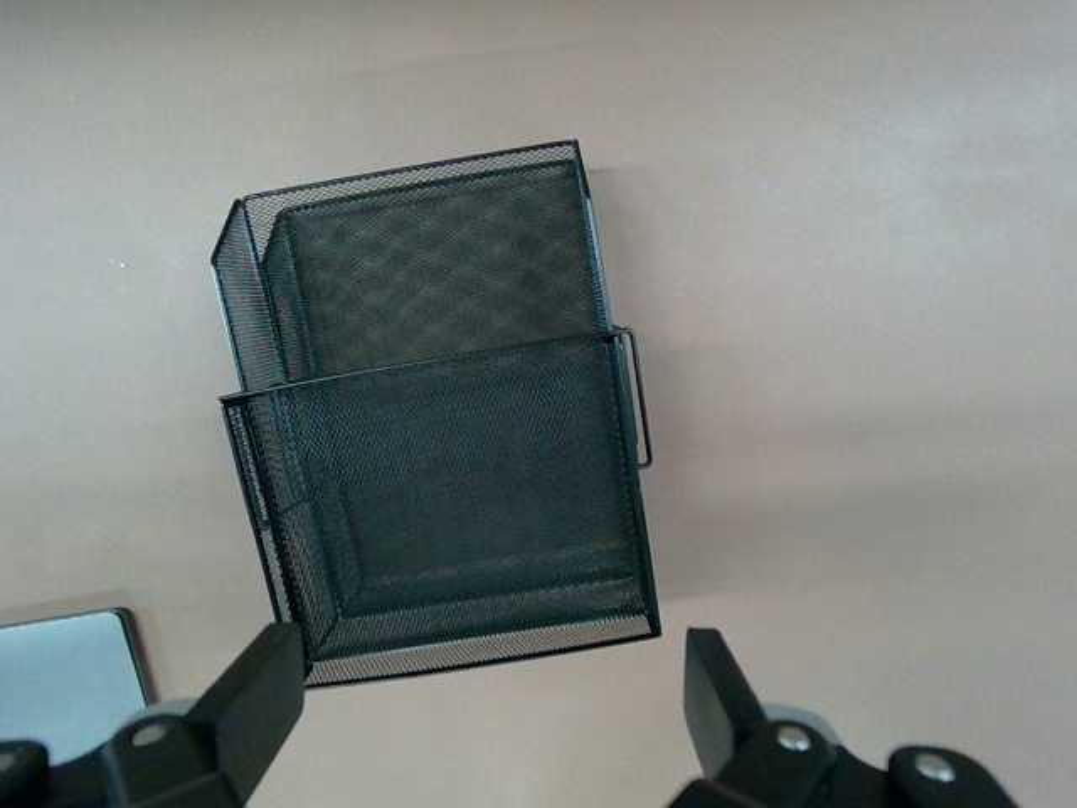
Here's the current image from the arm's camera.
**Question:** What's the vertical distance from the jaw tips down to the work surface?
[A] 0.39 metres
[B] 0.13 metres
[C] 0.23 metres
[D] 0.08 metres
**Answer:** [A] 0.39 metres

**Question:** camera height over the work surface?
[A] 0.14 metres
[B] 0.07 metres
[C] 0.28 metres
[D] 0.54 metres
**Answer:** [D] 0.54 metres

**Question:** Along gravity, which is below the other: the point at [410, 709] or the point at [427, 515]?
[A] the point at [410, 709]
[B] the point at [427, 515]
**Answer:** [A] the point at [410, 709]

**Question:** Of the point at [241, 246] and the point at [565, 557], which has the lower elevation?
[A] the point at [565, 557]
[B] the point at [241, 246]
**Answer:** [A] the point at [565, 557]

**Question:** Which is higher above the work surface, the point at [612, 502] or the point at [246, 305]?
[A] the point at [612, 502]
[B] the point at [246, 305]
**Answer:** [B] the point at [246, 305]

